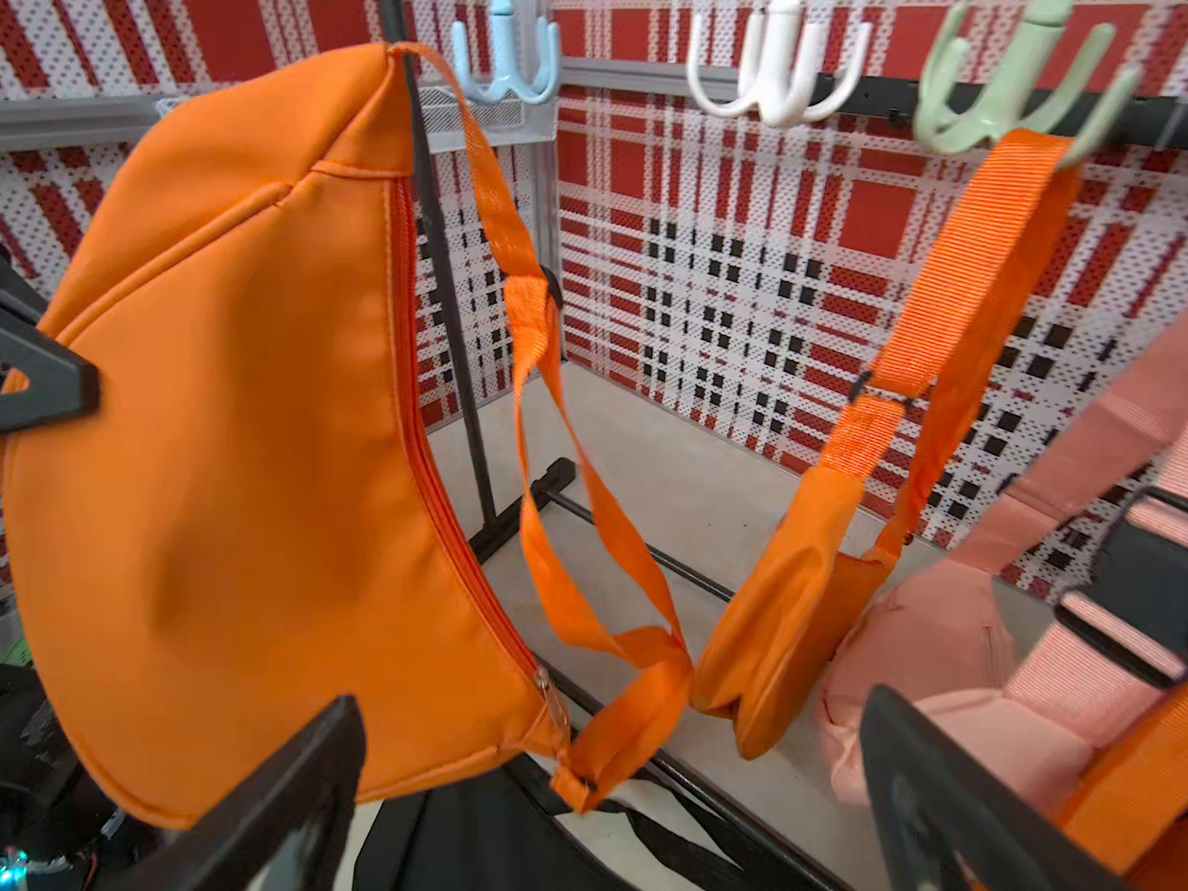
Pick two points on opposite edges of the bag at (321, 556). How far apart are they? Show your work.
True size ≈ 25.6 cm
Opposite edges: (145, 137), (420, 789)
Apparent size = √((420 - 145)² + (789 - 137)²) = 708 px
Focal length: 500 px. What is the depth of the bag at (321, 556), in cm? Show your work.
Distance from the camera = focal length · true size / apparent size = 500 · 25.6 / 708 = 18.1 cm
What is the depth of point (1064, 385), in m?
0.517
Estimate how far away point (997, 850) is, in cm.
6.5
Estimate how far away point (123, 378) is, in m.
0.163
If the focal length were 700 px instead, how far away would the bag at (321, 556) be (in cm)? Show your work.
Distance from the camera = focal length · true size / apparent size = 700 · 25.6 / 708 = 25.3 cm
